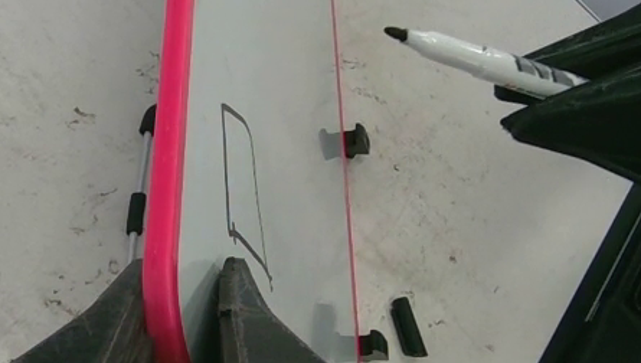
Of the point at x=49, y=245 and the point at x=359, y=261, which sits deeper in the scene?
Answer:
point at x=359, y=261
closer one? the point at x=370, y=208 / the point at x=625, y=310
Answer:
point at x=370, y=208
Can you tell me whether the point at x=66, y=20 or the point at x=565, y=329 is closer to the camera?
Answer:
point at x=66, y=20
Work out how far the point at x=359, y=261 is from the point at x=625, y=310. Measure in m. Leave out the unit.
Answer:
0.255
